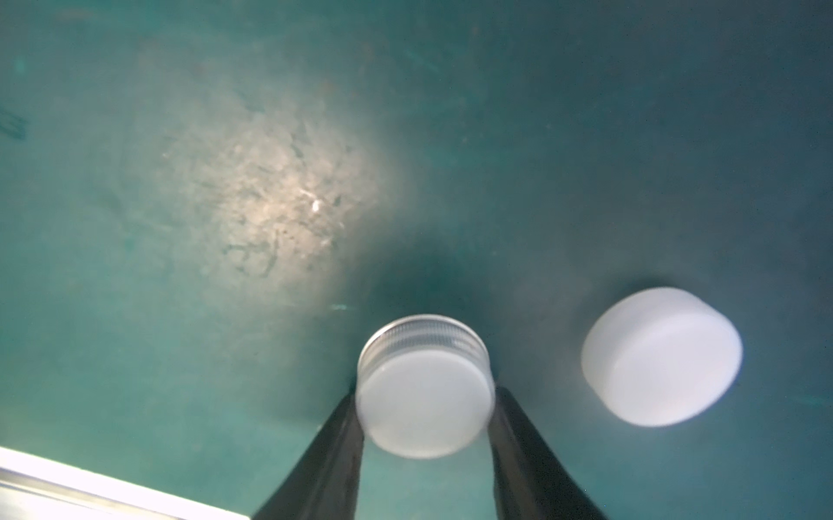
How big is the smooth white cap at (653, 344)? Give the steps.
Actual span ≈ 3.8 cm
Endpoints: (620, 300), (703, 411)
Span in the image = √((703 - 620)² + (411 - 300)²) = 139 px
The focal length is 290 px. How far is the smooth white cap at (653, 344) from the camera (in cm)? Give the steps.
Distance from the camera = focal length · actual span / span in the image = 290 · 3.8 / 139 = 7.9 cm
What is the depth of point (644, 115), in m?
0.067
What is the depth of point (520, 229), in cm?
7.4
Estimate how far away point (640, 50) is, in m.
0.062
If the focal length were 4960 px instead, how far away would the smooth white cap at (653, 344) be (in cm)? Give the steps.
Distance from the camera = focal length · actual span / span in the image = 4960 · 3.8 / 139 = 135.6 cm
